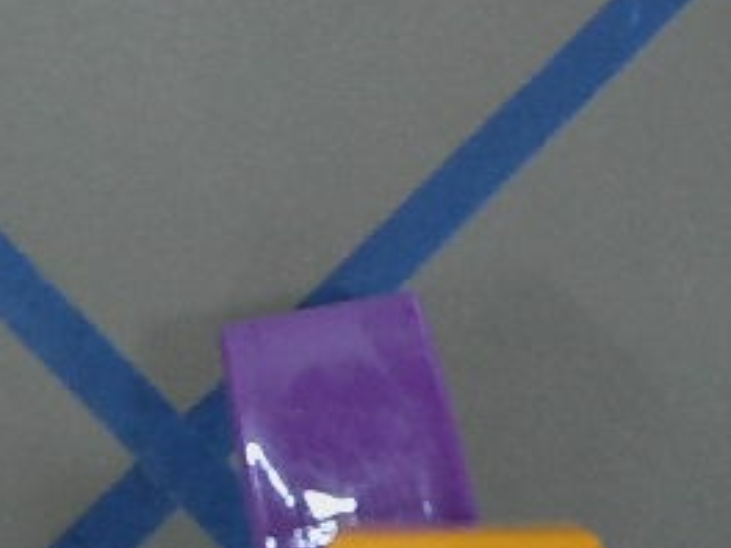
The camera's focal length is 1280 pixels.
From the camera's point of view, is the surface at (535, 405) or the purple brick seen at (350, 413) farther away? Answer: The farther one is the surface at (535, 405).
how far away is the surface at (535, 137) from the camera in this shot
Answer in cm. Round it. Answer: Depth: 22 cm.
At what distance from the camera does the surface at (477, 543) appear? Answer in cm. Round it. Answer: Depth: 15 cm.
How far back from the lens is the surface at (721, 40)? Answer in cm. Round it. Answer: 22 cm.
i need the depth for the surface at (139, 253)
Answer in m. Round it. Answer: 0.21 m.
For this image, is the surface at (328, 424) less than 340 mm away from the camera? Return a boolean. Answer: True
